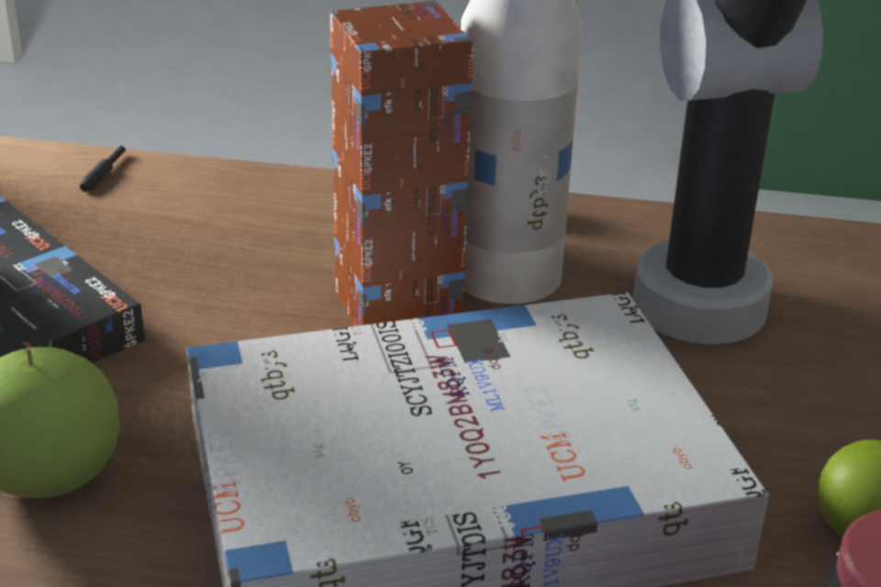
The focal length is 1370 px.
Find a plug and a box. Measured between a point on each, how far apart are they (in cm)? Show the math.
Plug: at (100, 171), depth: about 105.6 cm
Box: at (470, 455), depth: about 71.0 cm
Offset across the image: about 33.0 cm
Depth offset = 105.6 - 71.0 = 34.6 cm
Straight-line distance = sqrt(offset across the image^2 + depth offset^2) = sqrt(33.0^2 + 34.6^2) = 47.8 cm
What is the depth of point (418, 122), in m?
0.812
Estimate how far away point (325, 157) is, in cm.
277.3
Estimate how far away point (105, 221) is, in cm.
101.1
